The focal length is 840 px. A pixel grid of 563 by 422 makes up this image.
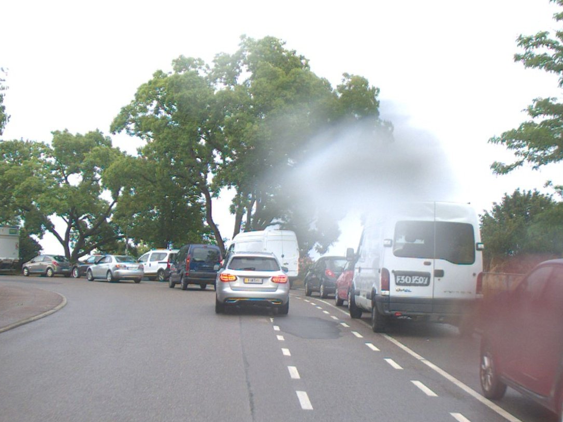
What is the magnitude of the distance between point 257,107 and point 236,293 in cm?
2599

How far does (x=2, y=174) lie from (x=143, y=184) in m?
11.2

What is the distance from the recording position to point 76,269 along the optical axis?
54997 millimetres

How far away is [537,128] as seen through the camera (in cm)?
1865

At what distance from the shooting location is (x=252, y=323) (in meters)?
16.8

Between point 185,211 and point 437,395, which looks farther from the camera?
point 185,211

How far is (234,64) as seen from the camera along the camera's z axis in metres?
50.6

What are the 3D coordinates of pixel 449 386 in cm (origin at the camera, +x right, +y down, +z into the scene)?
(197, 196, 974)

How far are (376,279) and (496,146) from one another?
739cm

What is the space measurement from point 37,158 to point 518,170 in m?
46.2

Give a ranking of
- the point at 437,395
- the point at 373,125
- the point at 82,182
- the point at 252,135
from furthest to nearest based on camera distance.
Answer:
1. the point at 82,182
2. the point at 373,125
3. the point at 252,135
4. the point at 437,395

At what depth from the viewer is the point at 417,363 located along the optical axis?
1175cm

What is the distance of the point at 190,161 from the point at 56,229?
21.0 metres

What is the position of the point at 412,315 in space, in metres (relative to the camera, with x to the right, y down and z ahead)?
(2.44, 1.87, 15.61)

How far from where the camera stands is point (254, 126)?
43.0 meters

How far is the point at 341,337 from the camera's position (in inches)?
578

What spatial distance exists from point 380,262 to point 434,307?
1.27 meters

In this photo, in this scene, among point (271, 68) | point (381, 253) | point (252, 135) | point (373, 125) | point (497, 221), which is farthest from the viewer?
point (271, 68)

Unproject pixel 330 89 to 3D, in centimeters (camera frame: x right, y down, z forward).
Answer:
(280, -657, 4782)

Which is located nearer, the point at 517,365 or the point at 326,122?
the point at 517,365

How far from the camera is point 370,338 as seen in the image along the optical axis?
1509 centimetres

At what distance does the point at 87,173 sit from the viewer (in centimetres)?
5840

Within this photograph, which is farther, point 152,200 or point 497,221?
point 152,200
